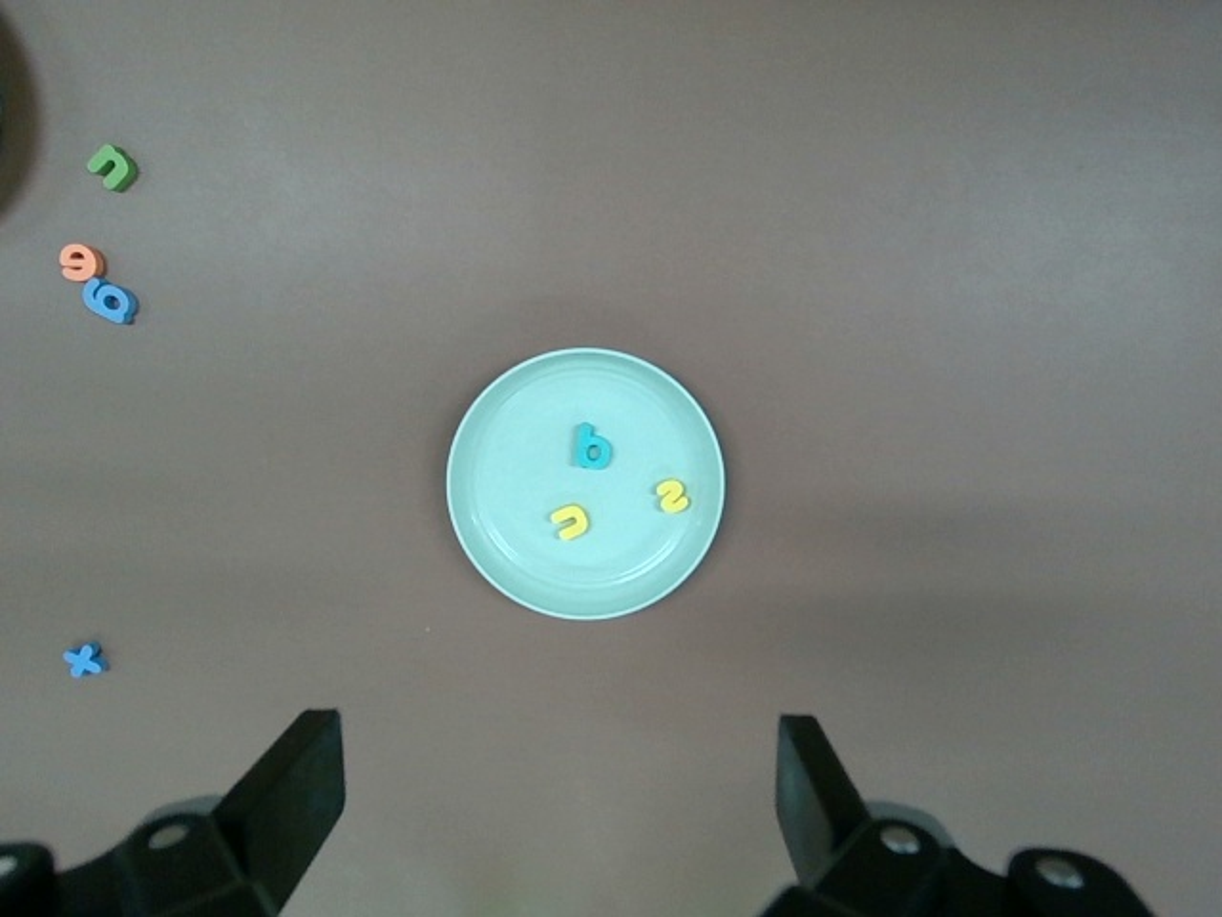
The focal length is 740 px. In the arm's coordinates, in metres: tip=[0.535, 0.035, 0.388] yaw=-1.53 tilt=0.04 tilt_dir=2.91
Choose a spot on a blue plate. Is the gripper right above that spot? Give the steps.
Blue plate: at (579, 428)
Where the gripper would land: (601, 461)
Gap right in the image ≈ -0.016 m
Gap up in the image ≈ 0.024 m
Image right, in the arm's axes = (cos(yaw), sin(yaw)) = (cos(-1.53), sin(-1.53)) = (0.041, -0.999)
Image up, in the arm's axes = (-sin(yaw), cos(yaw)) = (0.999, 0.041)
Move = gap right * image right + gap up * image up = -0.016 * (0.041, -0.999) + 0.024 * (0.999, 0.041) = (0.023, 0.017) m
New position = tip + move = (0.535, 0.035) + (0.023, 0.017) = (0.558, 0.052) m
Length of the move = sqrt(0.023^2 + 0.017^2) = 0.029 m
Lined up (within 0.02 m)? 0.029 >= 0.02, so no
